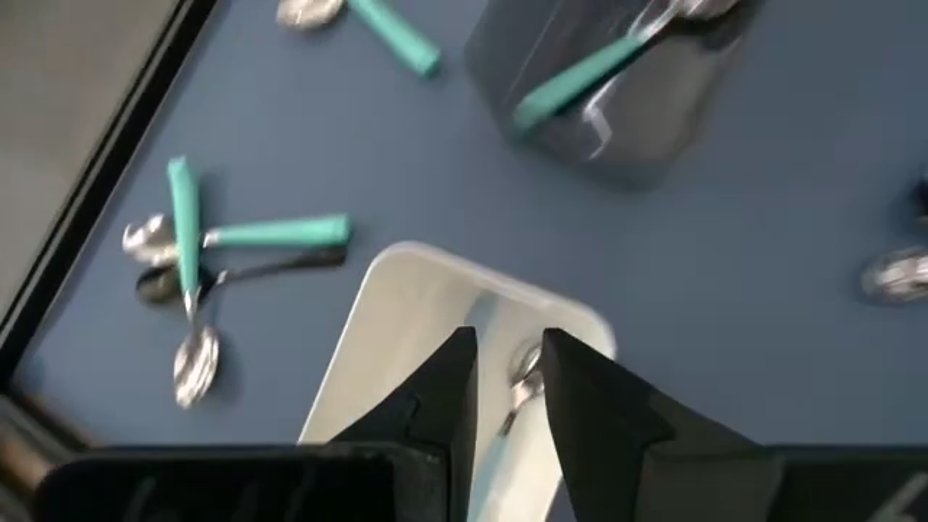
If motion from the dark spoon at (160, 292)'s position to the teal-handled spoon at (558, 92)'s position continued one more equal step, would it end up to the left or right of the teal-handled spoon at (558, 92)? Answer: right
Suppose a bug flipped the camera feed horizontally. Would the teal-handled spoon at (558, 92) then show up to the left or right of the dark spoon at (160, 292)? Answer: left
